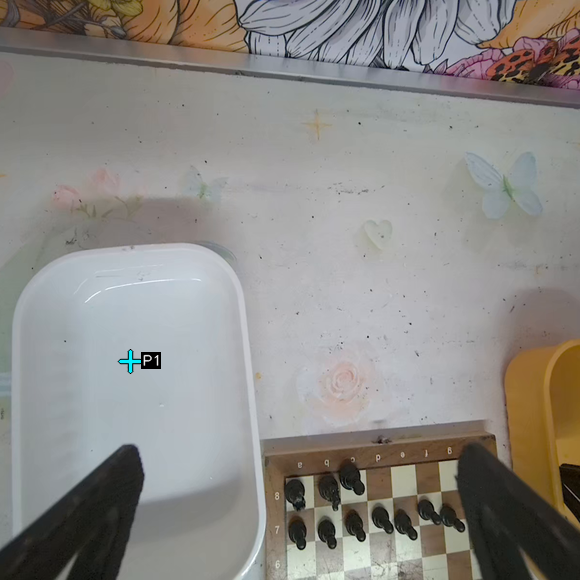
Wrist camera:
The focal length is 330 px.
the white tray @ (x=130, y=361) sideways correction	15.4 cm to the left
